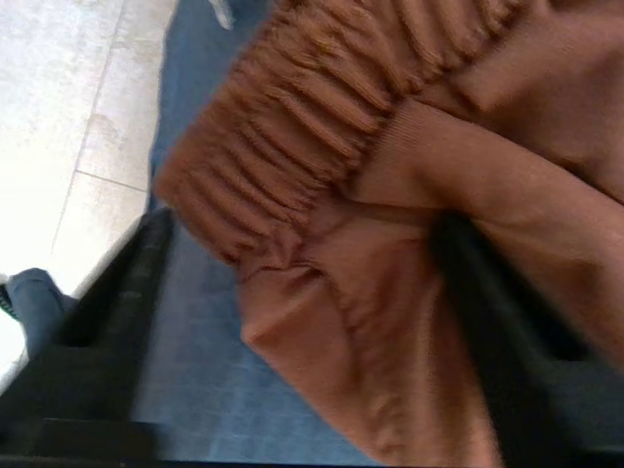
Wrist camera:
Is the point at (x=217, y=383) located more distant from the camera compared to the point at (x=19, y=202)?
No
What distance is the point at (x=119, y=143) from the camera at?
Depth: 59.7 cm.
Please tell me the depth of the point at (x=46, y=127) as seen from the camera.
About 54.9 cm.
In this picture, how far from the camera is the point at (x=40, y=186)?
About 55.9 cm.
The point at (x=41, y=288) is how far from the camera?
About 24.2 cm from the camera.
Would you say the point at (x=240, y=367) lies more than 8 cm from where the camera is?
Yes
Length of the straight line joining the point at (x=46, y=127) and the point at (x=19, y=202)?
Somewhere around 11.0 cm.
